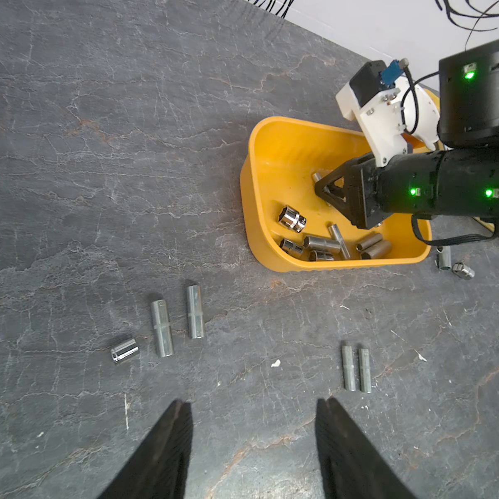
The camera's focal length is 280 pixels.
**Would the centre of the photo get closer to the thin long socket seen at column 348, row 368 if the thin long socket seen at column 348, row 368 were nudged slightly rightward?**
no

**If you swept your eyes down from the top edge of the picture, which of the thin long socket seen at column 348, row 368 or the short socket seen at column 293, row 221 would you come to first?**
the short socket

